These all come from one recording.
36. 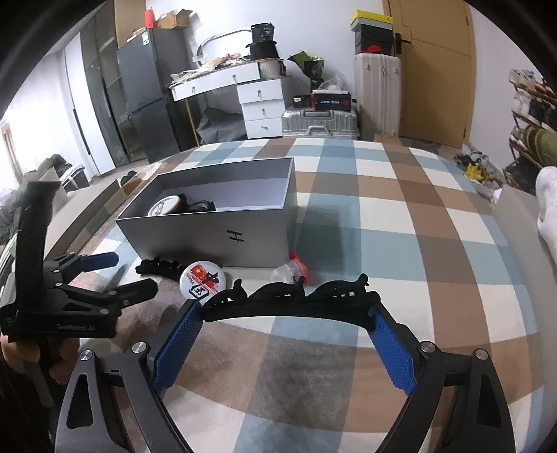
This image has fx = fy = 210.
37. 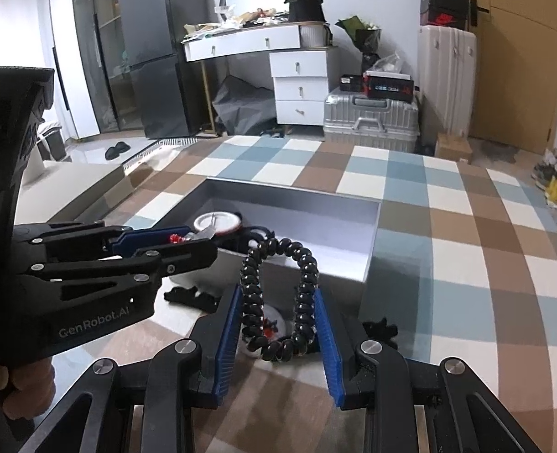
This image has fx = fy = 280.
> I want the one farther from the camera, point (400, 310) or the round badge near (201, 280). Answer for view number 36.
the round badge near (201, 280)
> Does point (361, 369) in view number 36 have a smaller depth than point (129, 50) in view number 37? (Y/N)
Y
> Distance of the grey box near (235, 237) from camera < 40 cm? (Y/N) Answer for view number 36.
Y
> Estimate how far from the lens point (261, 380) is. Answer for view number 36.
12.3 cm
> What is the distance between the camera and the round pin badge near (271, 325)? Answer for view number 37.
20.4 cm
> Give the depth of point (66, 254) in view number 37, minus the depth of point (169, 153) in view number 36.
-160.9 cm
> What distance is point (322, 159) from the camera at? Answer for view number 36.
35.0 cm
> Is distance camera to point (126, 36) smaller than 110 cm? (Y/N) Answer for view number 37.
N
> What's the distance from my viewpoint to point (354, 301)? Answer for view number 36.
9.8 cm
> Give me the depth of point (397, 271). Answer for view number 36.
17.3 cm
